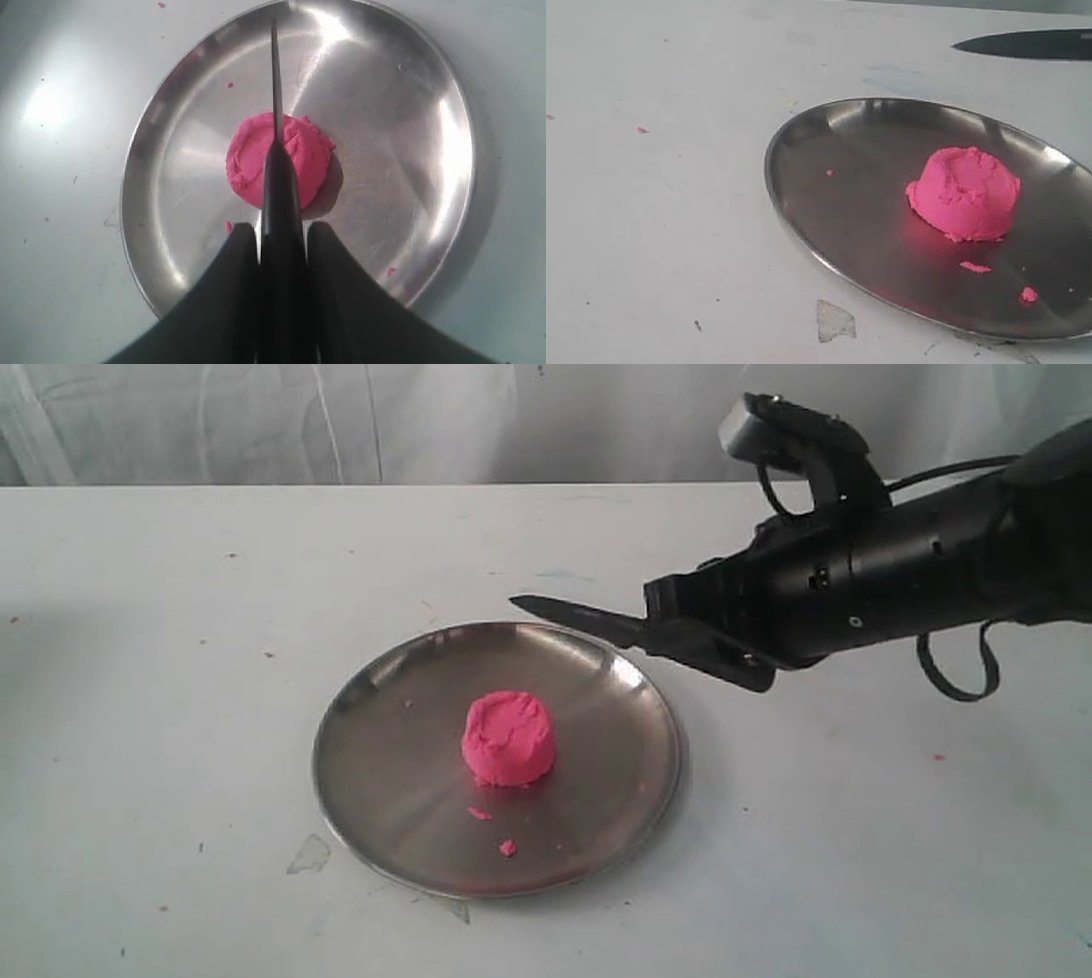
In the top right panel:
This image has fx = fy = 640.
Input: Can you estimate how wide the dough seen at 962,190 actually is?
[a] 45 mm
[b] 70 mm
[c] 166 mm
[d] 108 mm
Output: b
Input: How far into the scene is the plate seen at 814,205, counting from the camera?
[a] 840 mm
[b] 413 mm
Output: b
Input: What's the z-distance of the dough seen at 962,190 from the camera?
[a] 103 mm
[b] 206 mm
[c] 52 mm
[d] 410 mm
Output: d
